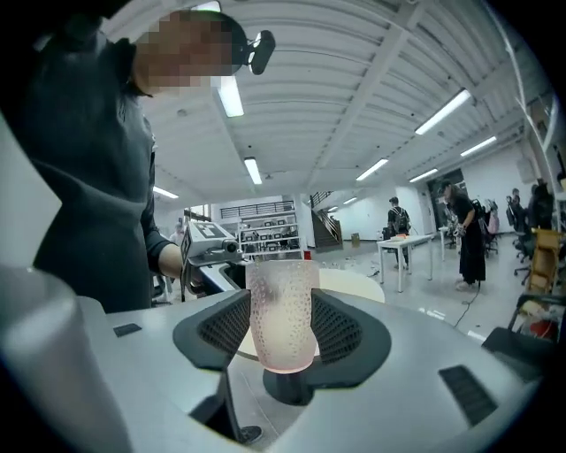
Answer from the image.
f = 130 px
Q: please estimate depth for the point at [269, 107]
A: about 1.6 m
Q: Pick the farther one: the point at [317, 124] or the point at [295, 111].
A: the point at [317, 124]
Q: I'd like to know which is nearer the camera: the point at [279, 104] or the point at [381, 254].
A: the point at [279, 104]
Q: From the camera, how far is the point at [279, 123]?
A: about 2.0 m
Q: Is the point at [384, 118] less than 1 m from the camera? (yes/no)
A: no
